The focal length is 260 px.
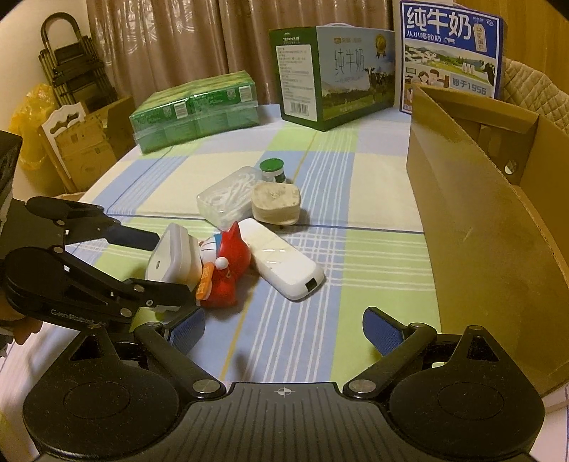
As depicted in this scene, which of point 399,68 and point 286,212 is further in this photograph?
point 399,68

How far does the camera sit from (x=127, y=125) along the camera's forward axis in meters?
0.993

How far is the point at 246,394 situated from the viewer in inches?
2.16

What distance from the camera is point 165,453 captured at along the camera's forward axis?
1.35 inches

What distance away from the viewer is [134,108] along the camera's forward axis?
1.006 meters

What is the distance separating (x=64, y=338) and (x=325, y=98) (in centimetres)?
52.0

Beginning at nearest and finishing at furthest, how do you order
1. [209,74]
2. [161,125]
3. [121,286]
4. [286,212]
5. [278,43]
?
[121,286] → [286,212] → [278,43] → [161,125] → [209,74]

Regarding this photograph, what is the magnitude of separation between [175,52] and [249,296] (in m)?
1.658

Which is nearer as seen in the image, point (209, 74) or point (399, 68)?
point (399, 68)

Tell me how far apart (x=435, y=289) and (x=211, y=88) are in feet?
1.728

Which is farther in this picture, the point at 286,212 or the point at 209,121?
the point at 209,121

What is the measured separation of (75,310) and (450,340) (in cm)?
18.0

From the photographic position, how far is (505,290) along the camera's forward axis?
0.092m

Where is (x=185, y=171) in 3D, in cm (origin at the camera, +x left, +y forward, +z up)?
(16.5, 41.1, 12.5)

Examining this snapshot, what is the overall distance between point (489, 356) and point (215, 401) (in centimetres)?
8.3

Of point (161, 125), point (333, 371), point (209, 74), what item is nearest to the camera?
point (333, 371)

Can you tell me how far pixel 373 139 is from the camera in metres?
0.422

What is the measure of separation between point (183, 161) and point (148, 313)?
1.026ft

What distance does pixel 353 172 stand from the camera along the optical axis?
13.74 inches

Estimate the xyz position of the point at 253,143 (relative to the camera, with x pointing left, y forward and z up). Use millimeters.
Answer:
(56, 454, 186)

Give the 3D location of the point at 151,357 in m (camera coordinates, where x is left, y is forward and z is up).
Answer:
(0.042, 0.071, -0.035)

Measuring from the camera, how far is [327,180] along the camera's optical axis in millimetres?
342

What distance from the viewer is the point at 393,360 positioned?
0.069 metres
